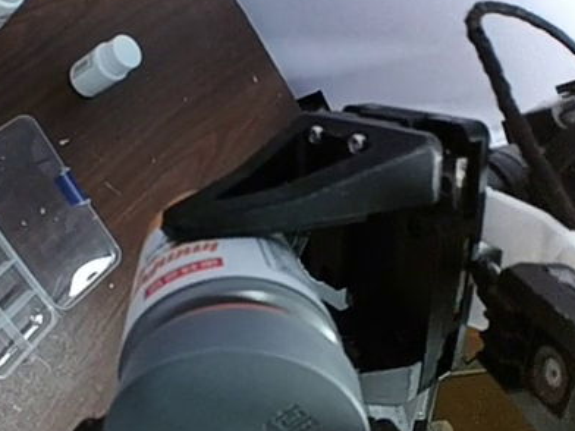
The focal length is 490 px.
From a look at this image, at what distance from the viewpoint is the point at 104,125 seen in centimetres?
39.1

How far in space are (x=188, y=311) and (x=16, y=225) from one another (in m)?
0.268

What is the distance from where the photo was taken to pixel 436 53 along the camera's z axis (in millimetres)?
635

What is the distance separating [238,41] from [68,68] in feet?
0.896

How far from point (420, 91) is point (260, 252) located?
24.28 inches

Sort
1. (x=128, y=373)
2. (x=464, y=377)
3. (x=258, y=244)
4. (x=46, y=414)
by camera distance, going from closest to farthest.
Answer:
1. (x=128, y=373)
2. (x=258, y=244)
3. (x=46, y=414)
4. (x=464, y=377)

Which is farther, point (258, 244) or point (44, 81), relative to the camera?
point (44, 81)

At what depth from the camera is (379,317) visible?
0.591 ft

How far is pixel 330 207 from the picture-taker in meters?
0.135

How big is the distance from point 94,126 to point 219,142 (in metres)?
0.160

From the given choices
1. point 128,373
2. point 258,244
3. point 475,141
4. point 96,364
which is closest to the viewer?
point 128,373

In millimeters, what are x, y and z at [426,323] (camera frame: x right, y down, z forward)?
(47, 36, 161)

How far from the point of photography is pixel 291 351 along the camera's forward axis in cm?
8.0

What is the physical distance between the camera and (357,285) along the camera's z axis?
0.188 metres

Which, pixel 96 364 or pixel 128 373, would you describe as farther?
pixel 96 364

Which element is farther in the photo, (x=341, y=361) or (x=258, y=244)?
(x=258, y=244)

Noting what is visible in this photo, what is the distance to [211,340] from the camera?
80 mm

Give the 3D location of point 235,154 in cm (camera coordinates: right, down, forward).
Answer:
(-5.7, -6.7, 53.7)

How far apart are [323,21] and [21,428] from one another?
61.0 centimetres

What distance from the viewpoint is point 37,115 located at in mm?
336

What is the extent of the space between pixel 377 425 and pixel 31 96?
349 millimetres

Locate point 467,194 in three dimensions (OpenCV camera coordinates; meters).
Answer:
(0.060, -0.007, 0.159)

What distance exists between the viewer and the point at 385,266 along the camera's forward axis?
0.174 meters
